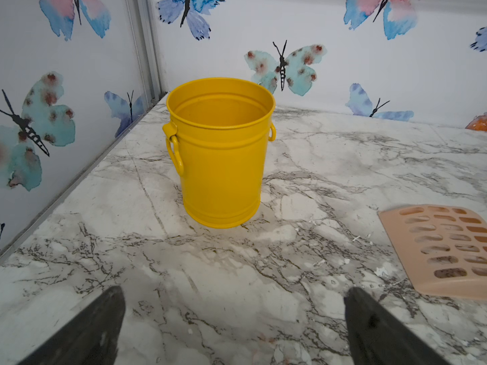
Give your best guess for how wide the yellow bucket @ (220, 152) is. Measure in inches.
I'd estimate 3 inches.
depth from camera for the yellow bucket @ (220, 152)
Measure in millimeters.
Looks like 182 millimeters.
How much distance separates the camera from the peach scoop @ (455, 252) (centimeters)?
Approximately 20 centimeters.
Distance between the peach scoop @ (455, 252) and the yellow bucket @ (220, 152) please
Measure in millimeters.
Looks like 224 millimeters.
